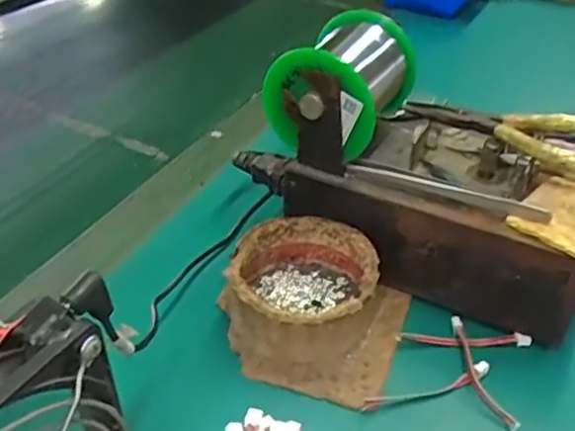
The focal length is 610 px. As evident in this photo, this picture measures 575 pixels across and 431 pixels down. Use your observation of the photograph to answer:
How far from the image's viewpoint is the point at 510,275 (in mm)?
331

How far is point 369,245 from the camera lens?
0.352 metres

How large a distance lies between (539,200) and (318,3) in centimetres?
57.7

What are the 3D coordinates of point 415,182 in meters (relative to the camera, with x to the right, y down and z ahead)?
(0.073, -0.019, 0.349)

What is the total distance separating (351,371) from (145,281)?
159mm

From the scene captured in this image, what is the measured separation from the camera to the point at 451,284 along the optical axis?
0.356 m

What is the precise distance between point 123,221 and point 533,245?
267 millimetres

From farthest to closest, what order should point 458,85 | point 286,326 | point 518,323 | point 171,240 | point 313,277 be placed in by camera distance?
point 458,85 → point 171,240 → point 313,277 → point 518,323 → point 286,326

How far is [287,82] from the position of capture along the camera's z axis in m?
0.345

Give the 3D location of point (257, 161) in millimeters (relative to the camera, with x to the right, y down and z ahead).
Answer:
(-20, -36, 404)

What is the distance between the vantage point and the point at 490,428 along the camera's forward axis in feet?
1.036

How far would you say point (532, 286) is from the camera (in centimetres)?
32.8

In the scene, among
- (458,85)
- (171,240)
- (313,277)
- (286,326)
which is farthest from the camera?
(458,85)

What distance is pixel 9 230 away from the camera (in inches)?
16.95

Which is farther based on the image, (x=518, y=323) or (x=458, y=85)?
(x=458, y=85)

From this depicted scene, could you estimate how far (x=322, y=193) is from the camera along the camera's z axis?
1.206ft

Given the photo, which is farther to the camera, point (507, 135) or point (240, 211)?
point (240, 211)

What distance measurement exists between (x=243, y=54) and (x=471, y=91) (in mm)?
490

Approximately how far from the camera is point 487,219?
0.330 m

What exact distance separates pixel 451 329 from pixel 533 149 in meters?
0.111

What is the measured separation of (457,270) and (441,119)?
90 millimetres

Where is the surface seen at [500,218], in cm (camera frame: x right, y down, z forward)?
(11.5, 0.2, 32.9)
